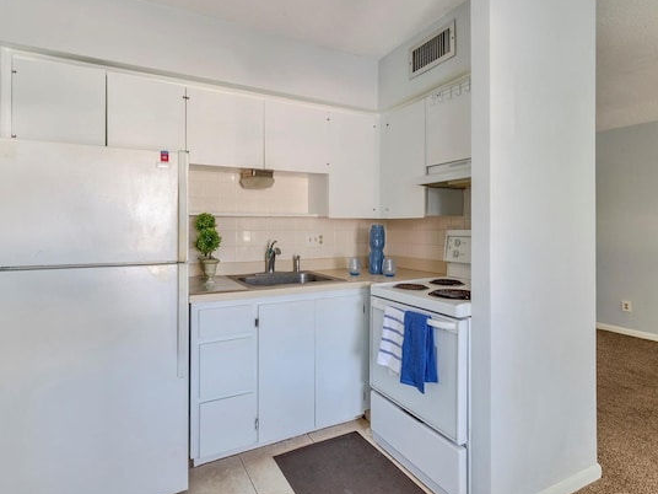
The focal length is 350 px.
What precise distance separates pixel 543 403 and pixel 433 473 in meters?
0.60

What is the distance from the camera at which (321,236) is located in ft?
9.32

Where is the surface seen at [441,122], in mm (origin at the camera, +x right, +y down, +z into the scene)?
(687, -766, 2175)

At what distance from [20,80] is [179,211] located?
3.46 feet

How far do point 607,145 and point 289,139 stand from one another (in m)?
4.02

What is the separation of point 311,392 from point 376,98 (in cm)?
209

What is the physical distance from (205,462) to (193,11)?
8.26ft

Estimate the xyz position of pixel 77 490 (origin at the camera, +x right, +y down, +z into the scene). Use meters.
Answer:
(-1.04, 1.01, 1.39)

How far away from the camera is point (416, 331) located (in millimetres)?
1701

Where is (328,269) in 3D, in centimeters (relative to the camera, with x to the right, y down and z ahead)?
(-1, 19, 283)

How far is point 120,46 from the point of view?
5.86 feet

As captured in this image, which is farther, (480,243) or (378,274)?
(378,274)

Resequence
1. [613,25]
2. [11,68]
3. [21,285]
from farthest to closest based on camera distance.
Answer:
1. [613,25]
2. [11,68]
3. [21,285]

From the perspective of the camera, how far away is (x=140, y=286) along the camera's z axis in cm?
148

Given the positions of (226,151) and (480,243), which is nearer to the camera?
(480,243)

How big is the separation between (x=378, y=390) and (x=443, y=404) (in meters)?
0.51

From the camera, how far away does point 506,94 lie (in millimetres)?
1513

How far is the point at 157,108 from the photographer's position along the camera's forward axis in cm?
193

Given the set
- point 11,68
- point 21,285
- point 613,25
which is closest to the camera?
point 21,285

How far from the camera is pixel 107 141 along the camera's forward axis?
5.91 ft

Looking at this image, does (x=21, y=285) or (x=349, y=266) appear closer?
(x=21, y=285)

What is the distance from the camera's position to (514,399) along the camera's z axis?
1543 millimetres

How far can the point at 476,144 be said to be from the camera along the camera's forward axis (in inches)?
60.3
